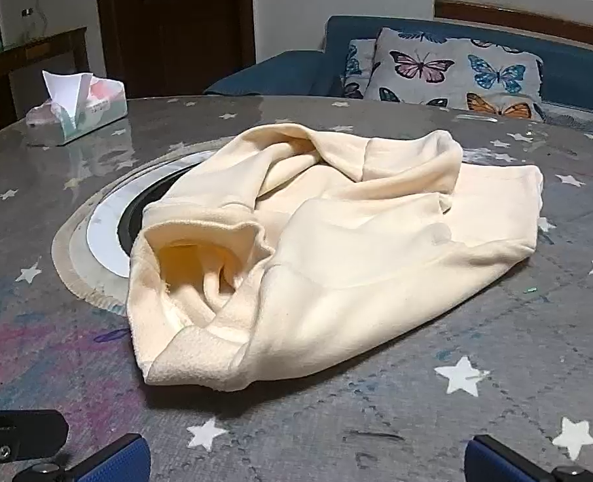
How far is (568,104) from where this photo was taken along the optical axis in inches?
62.94

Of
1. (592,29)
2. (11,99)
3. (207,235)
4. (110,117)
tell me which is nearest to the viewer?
(207,235)

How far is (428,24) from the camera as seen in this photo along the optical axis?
1.712 meters

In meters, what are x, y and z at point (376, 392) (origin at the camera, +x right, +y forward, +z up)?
(0.034, 0.201, -0.065)

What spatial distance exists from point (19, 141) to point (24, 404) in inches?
21.95

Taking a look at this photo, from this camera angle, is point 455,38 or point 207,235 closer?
point 207,235

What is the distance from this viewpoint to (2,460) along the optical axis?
4.89 inches

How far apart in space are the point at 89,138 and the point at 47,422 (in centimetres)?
50.5

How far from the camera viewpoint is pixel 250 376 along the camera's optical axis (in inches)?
7.12

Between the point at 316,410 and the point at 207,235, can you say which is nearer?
the point at 316,410

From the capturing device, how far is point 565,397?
18.8 centimetres

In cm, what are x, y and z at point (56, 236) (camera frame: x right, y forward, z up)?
(-18.6, 34.7, 0.9)

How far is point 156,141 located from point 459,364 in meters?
0.434

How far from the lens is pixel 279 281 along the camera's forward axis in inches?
7.96

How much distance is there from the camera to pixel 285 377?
0.194 m

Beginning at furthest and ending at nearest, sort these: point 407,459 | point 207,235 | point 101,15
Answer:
point 101,15
point 207,235
point 407,459

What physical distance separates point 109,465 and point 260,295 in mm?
108

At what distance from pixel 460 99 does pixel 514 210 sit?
1.265 metres

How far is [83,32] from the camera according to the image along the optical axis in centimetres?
227.4

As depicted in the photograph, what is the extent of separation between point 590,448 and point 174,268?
0.218m

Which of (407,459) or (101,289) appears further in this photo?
(101,289)

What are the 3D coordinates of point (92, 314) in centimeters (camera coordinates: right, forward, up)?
(-11.7, 25.9, -3.8)

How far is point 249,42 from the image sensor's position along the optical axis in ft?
6.887
